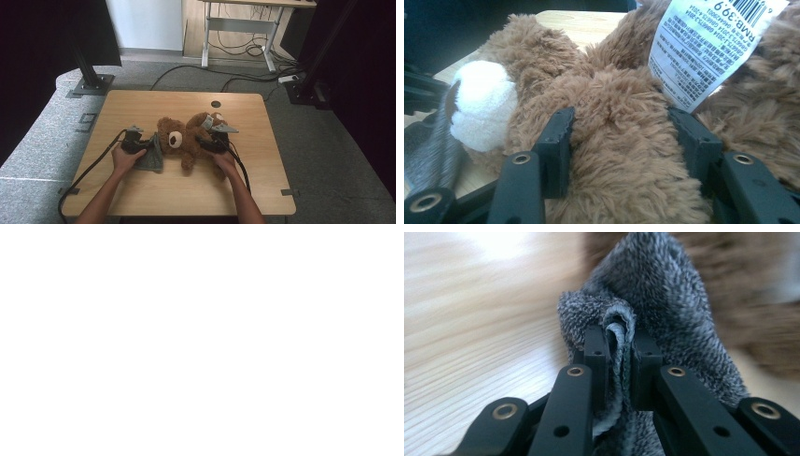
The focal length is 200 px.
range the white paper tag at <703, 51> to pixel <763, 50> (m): 0.02
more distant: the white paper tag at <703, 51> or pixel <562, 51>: pixel <562, 51>
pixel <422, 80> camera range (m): 0.22
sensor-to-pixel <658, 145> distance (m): 0.08
